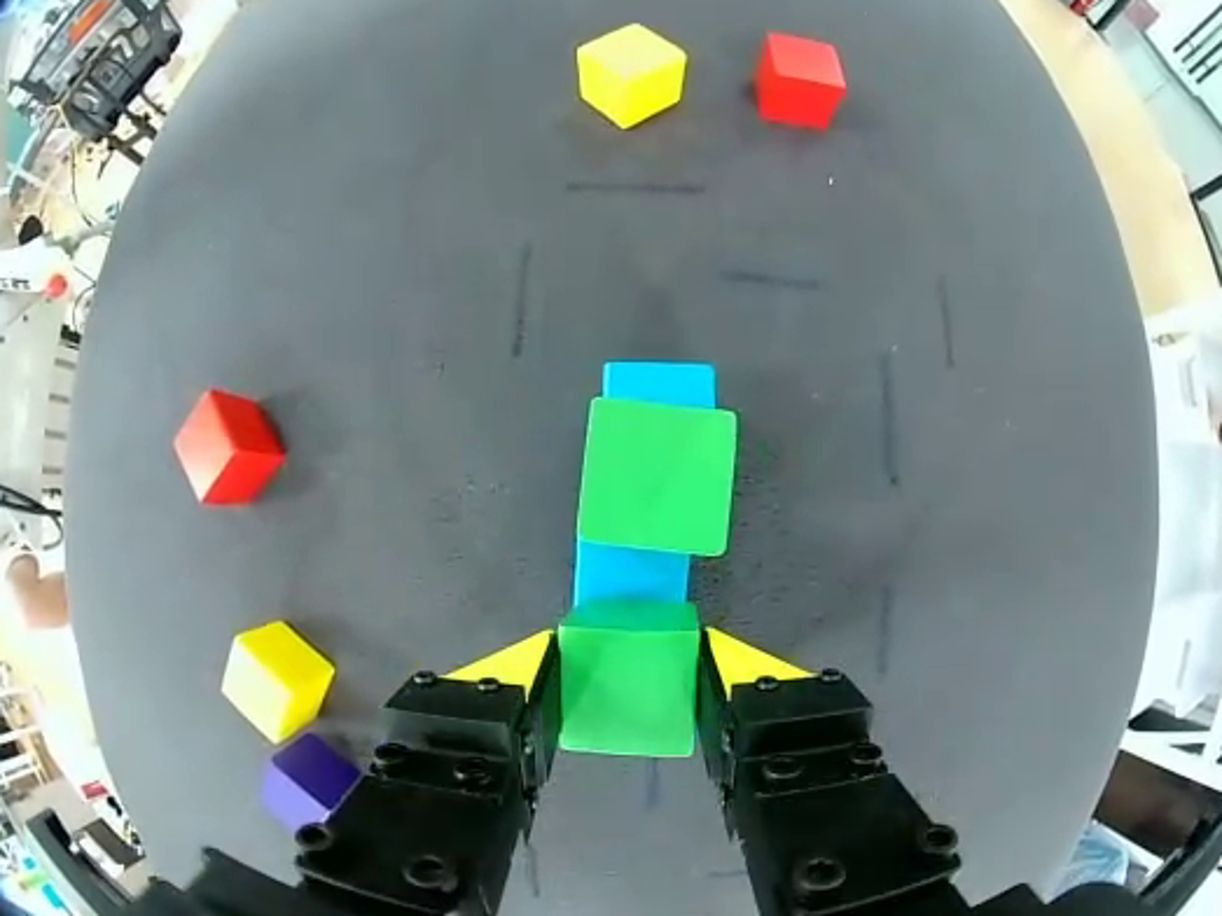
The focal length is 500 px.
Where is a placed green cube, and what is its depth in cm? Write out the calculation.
Location: (660, 461)
Opposite edges: (584, 469), (731, 484)
Size in pixels = sqrt((731 - 584)^2 + (484 - 469)^2) = 148 px
True size: about 2.9 cm
Distance = focal length * true size / size in pixels = 500 * 2.9 / 148 = 9.8 cm
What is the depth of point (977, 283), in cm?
16.3
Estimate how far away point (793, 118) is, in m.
0.165
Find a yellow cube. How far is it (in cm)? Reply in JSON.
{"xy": [634, 66], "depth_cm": 13.7}
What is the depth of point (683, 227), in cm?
16.2
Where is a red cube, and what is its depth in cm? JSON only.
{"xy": [227, 445], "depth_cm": 12.1}
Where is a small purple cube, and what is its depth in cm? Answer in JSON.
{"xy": [311, 776], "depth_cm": 12.1}
